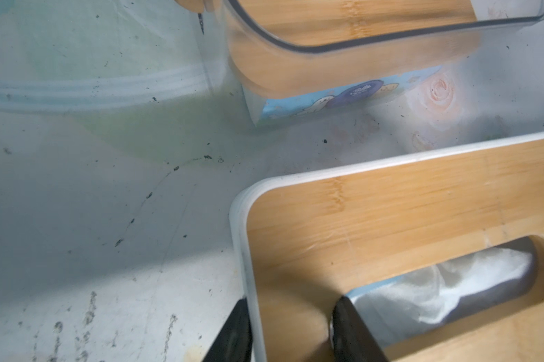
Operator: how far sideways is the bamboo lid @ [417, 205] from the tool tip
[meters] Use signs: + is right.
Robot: +0.053
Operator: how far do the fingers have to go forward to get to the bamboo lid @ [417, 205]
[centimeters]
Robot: 2.0
